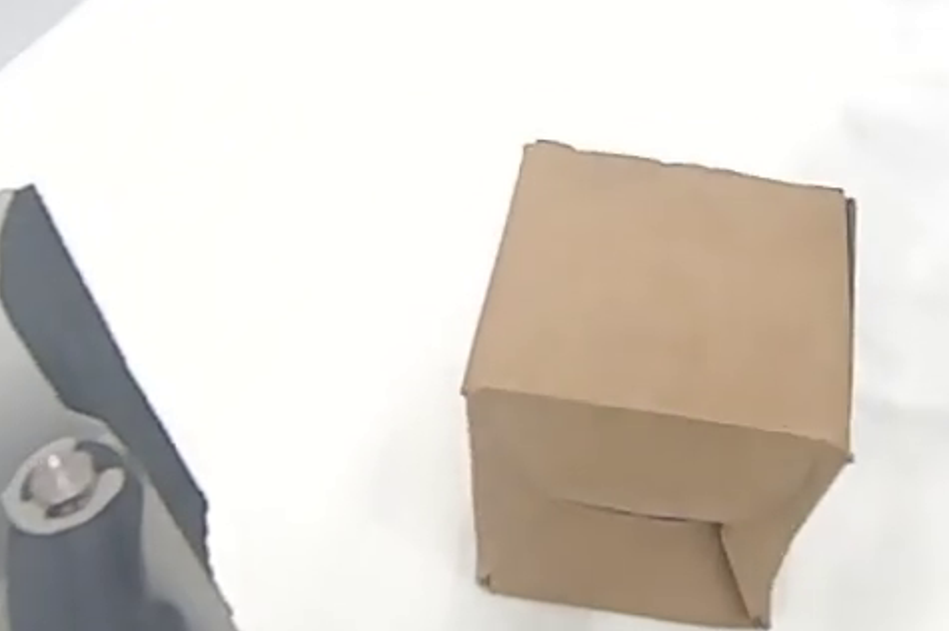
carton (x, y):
(670, 408)
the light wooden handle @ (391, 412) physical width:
not in view
